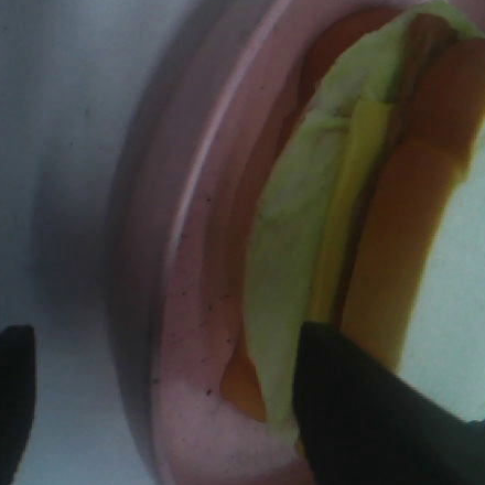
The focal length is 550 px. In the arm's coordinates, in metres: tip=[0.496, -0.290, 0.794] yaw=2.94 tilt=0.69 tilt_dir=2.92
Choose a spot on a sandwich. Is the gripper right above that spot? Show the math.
Sandwich: pixel (387, 254)
Spot straight below the gripper: (149, 351)
Gap right in the picture ≈ 0.067 m
Gap up in the picture ≈ 0.012 m
Picture right, in the arm's axes = (cos(yaw), sin(yaw)) = (cos(2.94), sin(2.94)) = (-0.980, 0.200)
Picture up, in the arm's axes = (-sin(yaw), cos(yaw)) = (-0.200, -0.980)
Move = gap right × picture right + gap up × picture up = 0.067 × (-0.980, 0.200) + 0.012 × (-0.200, -0.980) = (-0.068, 0.002) m
Goal = tip + move = (0.496, -0.290) + (-0.068, 0.002) = (0.428, -0.288) m
Length of the move = √((-0.068)² + 0.002²) = 0.068 m
Lined up (within 0.02 m)? 0.068 ≥ 0.02, so no
